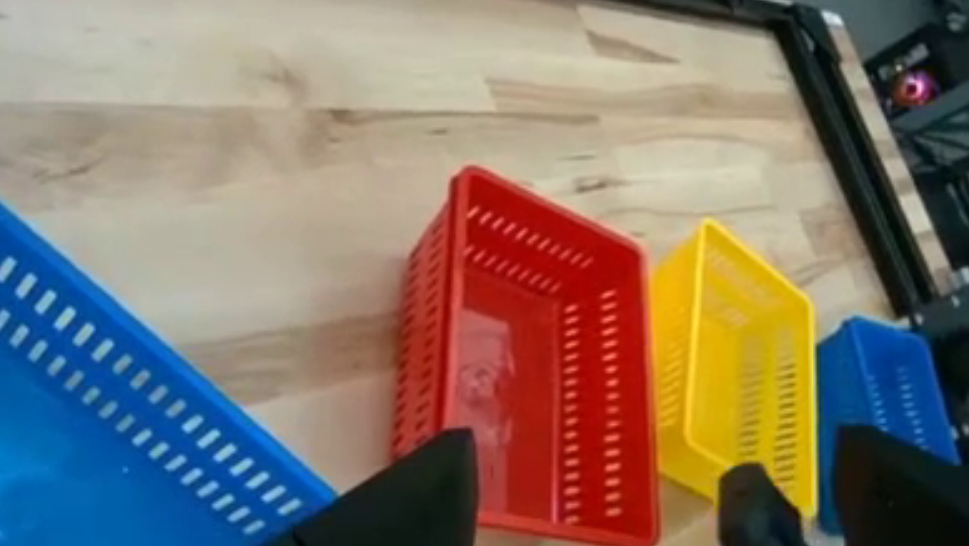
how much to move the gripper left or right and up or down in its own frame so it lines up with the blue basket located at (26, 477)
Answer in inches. Go 7.5 inches left and 3.2 inches down.
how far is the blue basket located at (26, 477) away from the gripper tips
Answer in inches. Around 9.6 inches, I'd say.
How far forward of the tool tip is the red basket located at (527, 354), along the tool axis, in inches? Looks like 11.6 inches.
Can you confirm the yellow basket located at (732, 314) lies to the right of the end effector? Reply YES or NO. YES
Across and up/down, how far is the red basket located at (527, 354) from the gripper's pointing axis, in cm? You'd move 3.9 centimetres left and 10.3 centimetres down.
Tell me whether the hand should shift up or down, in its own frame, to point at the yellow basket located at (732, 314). Go down.
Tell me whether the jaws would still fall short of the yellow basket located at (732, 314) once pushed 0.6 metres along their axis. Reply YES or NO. NO
